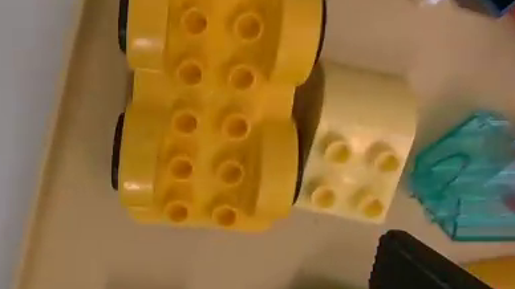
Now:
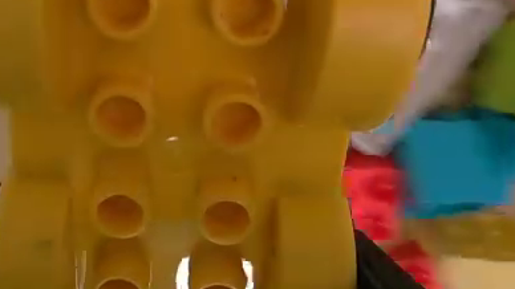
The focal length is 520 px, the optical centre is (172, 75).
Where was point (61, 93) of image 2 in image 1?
moved
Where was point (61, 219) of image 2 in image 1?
moved
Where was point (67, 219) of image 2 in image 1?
moved
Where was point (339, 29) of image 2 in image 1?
moved
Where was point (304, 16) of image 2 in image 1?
moved
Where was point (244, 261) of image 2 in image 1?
moved
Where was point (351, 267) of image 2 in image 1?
moved
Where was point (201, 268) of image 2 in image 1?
moved
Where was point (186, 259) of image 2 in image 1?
moved
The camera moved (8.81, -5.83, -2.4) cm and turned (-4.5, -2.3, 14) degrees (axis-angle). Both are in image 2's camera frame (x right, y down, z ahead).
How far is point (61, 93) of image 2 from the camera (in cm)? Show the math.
Same point in image 1: it moved, so can't triangulate
Estimated depth ≈ 7.2 cm
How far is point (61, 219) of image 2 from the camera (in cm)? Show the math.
Same point in image 1: it moved, so can't triangulate
Estimated depth ≈ 7.7 cm
